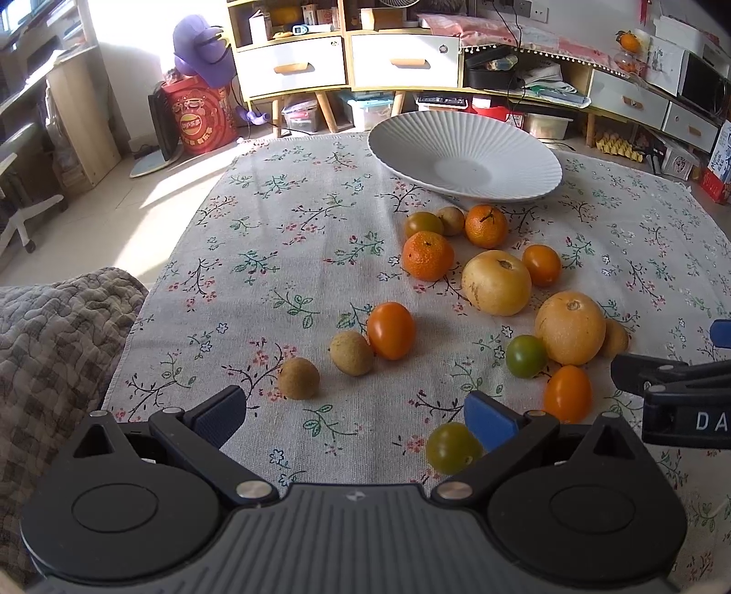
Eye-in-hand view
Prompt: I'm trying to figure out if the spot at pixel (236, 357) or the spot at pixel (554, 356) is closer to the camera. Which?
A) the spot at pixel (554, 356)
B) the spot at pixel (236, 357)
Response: A) the spot at pixel (554, 356)

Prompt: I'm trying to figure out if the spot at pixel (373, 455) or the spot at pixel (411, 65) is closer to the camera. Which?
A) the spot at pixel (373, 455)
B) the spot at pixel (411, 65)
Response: A) the spot at pixel (373, 455)

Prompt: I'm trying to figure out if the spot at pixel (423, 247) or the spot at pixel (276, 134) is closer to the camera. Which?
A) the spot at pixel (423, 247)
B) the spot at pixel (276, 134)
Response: A) the spot at pixel (423, 247)

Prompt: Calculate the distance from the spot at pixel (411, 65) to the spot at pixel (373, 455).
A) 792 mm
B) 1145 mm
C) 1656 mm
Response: B) 1145 mm

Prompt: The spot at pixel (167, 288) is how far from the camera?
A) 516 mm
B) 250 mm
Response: B) 250 mm

